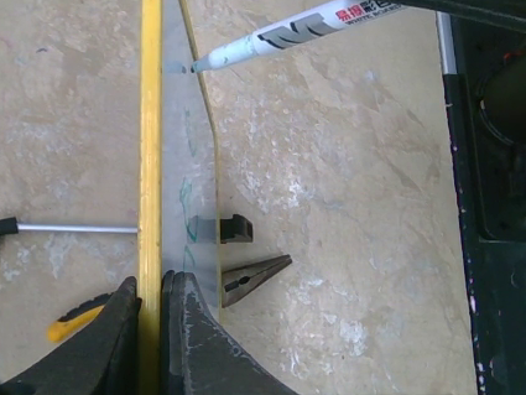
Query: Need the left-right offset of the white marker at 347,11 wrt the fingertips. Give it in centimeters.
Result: Just about 5.9 cm right.
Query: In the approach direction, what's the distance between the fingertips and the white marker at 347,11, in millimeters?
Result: Roughly 78 mm.
